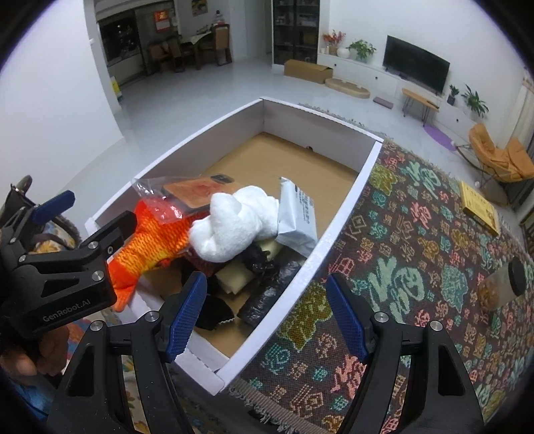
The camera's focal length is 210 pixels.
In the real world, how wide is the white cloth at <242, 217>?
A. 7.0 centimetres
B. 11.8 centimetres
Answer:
A.
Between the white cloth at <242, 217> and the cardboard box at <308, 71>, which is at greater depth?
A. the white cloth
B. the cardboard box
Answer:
B.
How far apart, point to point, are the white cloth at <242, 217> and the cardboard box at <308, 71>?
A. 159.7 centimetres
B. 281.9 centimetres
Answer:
B.
